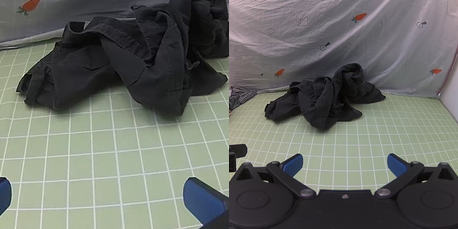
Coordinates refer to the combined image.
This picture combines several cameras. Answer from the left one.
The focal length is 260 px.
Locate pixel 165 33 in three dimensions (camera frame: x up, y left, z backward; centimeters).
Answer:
(15.2, -9.8, -46.6)

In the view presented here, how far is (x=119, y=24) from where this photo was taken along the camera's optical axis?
21.06 inches

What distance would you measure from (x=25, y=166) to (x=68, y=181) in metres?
0.084

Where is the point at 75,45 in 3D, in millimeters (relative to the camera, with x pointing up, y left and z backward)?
(159, 87, -572)

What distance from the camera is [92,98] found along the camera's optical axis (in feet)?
1.742

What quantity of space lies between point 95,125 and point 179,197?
20.1cm

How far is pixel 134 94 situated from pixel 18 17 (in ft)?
1.267

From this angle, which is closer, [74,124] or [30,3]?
[74,124]

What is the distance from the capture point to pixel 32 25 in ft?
2.093

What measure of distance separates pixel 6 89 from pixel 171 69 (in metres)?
0.362

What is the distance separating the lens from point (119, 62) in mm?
479

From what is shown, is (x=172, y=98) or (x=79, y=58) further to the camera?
(x=79, y=58)

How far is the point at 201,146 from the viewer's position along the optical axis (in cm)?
43.8

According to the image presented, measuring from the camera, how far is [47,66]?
0.525m

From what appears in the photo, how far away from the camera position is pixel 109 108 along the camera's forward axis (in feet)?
1.673

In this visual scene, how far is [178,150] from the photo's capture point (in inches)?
17.13

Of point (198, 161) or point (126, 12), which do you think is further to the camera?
point (126, 12)
